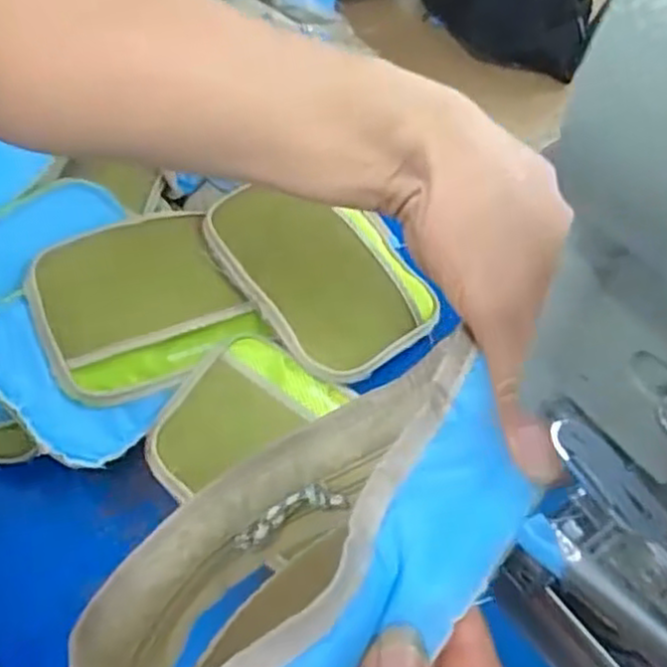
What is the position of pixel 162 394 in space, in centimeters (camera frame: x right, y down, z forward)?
(-13.0, 4.6, 54.1)

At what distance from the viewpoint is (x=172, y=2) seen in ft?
0.884

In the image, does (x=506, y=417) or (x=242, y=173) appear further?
(x=242, y=173)

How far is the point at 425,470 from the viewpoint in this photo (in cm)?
25.3

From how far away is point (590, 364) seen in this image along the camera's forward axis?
0.527 ft

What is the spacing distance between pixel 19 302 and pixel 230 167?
1.010 feet

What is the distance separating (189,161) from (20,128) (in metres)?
0.075

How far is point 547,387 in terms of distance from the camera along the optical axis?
18.0 centimetres

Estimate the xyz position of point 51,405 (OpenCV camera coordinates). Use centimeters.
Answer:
(-20.2, 5.1, 50.6)

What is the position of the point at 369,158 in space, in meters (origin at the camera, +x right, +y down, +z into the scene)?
(0.013, -0.065, 0.270)

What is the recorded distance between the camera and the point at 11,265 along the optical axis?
533 millimetres

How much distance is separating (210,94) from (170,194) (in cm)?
38.5

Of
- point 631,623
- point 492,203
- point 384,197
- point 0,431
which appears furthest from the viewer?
point 0,431

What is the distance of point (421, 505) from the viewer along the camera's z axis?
0.246m

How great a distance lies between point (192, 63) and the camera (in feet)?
0.870

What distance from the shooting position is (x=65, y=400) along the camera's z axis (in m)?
0.510

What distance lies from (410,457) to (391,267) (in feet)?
1.177

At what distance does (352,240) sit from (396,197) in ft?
1.056

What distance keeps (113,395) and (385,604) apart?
0.348m

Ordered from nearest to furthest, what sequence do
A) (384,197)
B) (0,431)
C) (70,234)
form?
(384,197), (0,431), (70,234)

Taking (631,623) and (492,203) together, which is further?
(492,203)

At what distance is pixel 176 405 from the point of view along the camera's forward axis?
0.544 meters

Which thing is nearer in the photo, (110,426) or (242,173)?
(242,173)
